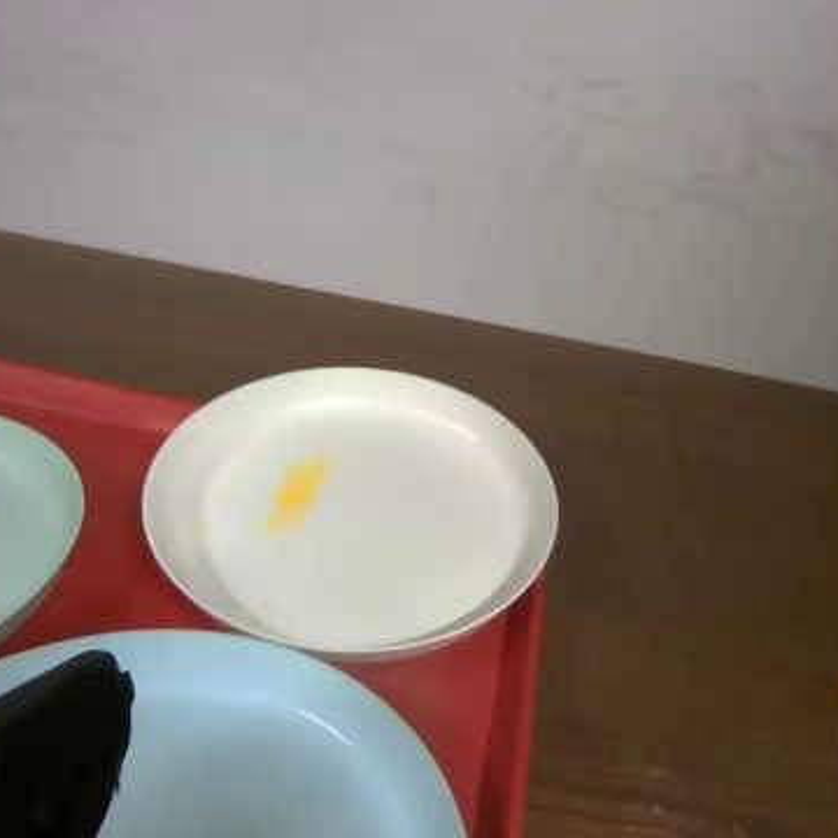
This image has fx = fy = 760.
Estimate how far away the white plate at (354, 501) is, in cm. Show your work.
Actual size: about 18.4 cm
Opposite edges: (145, 513), (555, 513)
Apparent size = 555 - 145 = 410 px
Distance = focal length * actual size / apparent size = 760 * 18.4 / 410 = 34.1 cm
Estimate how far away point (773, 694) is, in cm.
32.5
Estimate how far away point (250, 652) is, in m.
0.269
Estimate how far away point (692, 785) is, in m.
0.279
